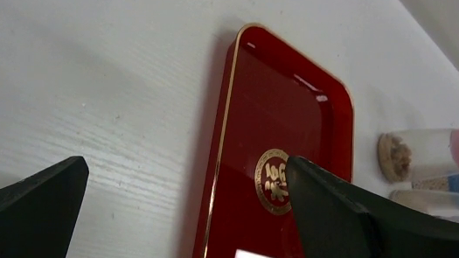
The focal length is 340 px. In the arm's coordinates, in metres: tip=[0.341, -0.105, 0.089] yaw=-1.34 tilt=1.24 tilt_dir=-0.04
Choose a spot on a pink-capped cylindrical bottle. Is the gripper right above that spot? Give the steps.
Pink-capped cylindrical bottle: at (420, 154)
Spot straight below the gripper: (110, 180)
Gap right in the image: about 0.347 m
Gap up in the image: about 0.047 m
Image right, in the arm's axes = (cos(yaw), sin(yaw)) = (cos(-1.34), sin(-1.34)) = (0.229, -0.973)
Image up, in the arm's axes = (-sin(yaw), cos(yaw)) = (0.973, 0.229)
Move = gap right * image right + gap up * image up = 0.347 * (0.229, -0.973) + 0.047 * (0.973, 0.229) = (0.125, -0.327) m
Target = tip + move = (0.341, -0.105) + (0.125, -0.327) = (0.466, -0.432) m
Distance to move = sqrt(0.125^2 + (-0.327)^2) = 0.350 m
Lined up (within 0.02 m)? 0.350 >= 0.02, so no
